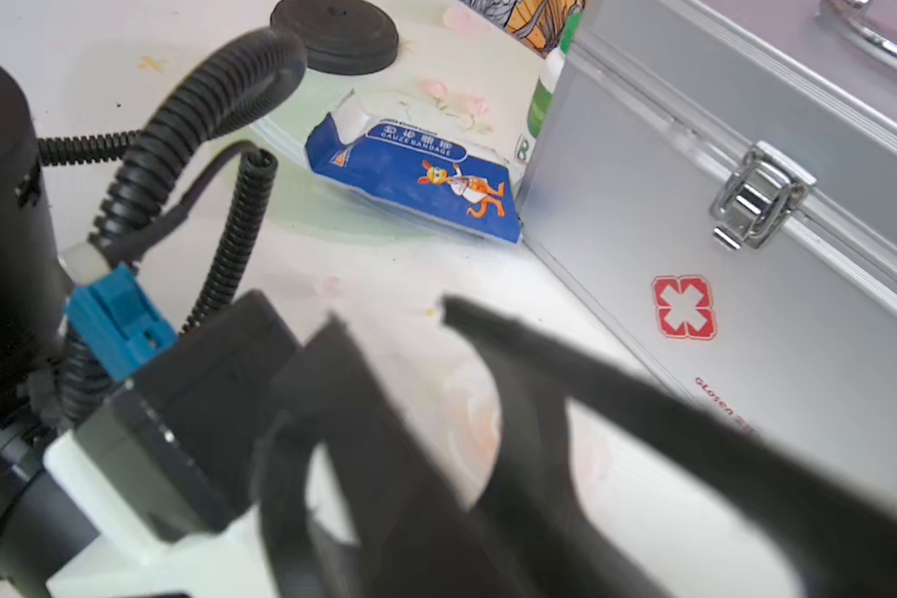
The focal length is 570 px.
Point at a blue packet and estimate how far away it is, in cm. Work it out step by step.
Position in the image: (395, 162)
Opposite edges: (314, 130), (516, 210)
Span in pixels = √((516 - 314)² + (210 - 130)²) = 217 px
True span ≈ 13.4 cm
Depth = focal length × true span / span in pixels = 570 × 13.4 / 217 = 35.2 cm
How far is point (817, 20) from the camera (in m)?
0.251
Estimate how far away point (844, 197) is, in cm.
23.1
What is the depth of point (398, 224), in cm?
37.1
